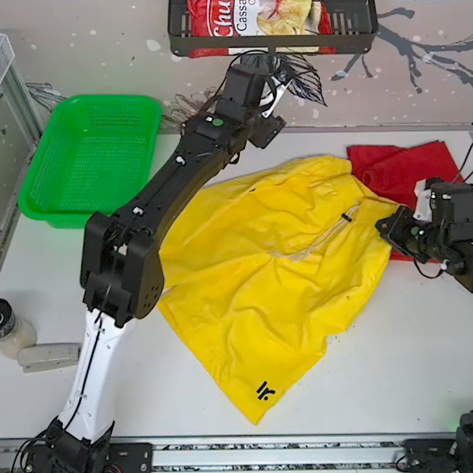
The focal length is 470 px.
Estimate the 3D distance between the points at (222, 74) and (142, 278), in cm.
69.9
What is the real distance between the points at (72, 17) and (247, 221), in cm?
58.9
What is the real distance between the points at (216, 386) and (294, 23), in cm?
67.9
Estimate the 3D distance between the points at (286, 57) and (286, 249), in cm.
45.7
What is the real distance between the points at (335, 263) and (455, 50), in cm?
58.5
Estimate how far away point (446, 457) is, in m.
0.75
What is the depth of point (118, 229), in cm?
58.8
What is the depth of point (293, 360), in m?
0.85
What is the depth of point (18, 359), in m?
0.83
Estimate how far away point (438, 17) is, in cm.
103.8
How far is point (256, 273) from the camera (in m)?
0.94
